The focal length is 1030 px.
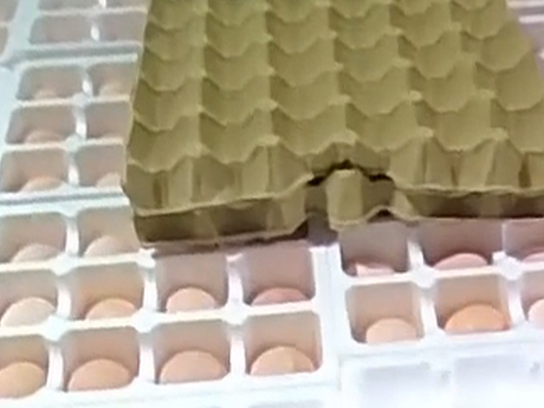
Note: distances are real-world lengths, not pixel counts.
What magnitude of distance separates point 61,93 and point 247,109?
244mm

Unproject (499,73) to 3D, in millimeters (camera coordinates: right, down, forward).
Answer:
(176, -101, 786)

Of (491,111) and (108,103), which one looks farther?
(108,103)

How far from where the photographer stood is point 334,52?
81.1 cm

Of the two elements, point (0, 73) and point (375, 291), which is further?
point (0, 73)

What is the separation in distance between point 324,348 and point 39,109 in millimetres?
365

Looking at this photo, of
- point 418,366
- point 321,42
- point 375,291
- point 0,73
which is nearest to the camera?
point 418,366

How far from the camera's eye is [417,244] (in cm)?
74.6

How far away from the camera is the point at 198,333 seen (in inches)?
26.91

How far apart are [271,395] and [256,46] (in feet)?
1.031

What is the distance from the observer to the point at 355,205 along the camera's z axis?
0.722 metres

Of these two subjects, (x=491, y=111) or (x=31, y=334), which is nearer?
(x=31, y=334)

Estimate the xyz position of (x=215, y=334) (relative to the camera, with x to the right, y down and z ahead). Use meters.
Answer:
(-0.037, 0.087, 0.684)

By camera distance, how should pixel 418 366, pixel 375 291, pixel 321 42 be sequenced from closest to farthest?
pixel 418 366, pixel 375 291, pixel 321 42

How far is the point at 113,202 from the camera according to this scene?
2.576 feet

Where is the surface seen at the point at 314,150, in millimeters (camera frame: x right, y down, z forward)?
(30, -37, 709)

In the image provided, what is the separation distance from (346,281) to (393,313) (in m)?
0.039

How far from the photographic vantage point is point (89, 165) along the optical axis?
0.855m

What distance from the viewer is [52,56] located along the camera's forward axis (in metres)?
0.962

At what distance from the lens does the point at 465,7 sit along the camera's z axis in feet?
2.901

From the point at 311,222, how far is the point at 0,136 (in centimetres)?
28.6

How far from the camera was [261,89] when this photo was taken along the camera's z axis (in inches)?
30.08

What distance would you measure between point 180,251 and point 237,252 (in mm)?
40
